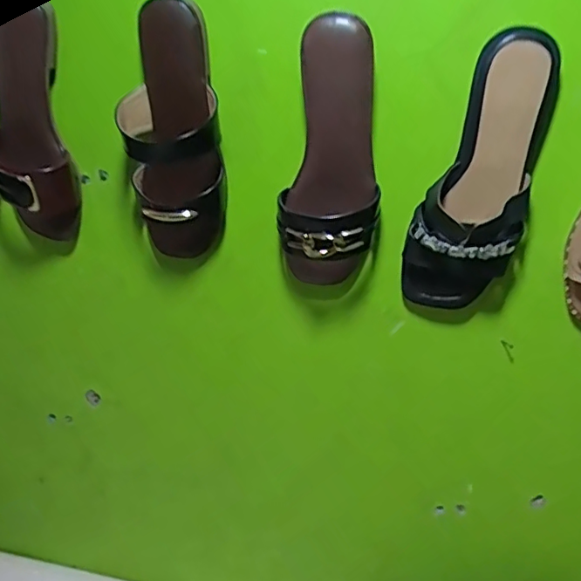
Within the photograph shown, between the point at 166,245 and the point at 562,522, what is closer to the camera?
the point at 166,245

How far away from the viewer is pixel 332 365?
655 mm

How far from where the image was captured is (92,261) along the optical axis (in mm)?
625

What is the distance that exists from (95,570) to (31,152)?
0.66 m

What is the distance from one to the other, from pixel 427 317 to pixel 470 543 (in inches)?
13.12

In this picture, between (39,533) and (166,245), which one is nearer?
(166,245)

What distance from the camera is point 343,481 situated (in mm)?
732

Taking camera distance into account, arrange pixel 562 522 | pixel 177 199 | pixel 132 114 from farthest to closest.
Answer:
pixel 562 522 → pixel 177 199 → pixel 132 114

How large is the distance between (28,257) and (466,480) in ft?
1.86

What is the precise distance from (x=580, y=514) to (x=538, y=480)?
0.07 metres

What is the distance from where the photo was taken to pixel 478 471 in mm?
664

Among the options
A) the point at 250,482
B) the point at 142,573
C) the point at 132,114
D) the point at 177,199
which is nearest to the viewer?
the point at 132,114

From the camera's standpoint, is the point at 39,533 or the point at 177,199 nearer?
the point at 177,199

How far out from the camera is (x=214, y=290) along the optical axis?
62.2 cm

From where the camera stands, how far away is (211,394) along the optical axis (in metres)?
0.72

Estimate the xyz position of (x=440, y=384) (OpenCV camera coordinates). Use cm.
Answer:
(16.6, 10.4, 62.3)

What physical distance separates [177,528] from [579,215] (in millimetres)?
670

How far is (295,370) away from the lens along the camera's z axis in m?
0.68

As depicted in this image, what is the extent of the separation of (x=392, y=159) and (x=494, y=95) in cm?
9.9

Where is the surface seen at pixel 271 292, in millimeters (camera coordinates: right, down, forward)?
(-20, 2, 603)

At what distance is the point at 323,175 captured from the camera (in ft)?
1.68

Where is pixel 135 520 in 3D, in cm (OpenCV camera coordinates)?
(-22.8, 33.8, 82.8)

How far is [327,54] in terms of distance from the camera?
44.7 cm
